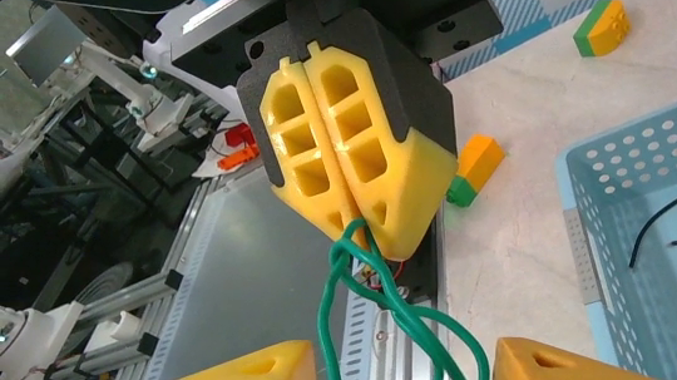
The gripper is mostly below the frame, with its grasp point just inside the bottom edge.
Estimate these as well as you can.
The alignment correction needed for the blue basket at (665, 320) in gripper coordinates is 195 millimetres right and 178 millimetres down.
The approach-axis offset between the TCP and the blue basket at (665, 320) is 210 millimetres.
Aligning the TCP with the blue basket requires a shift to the right.
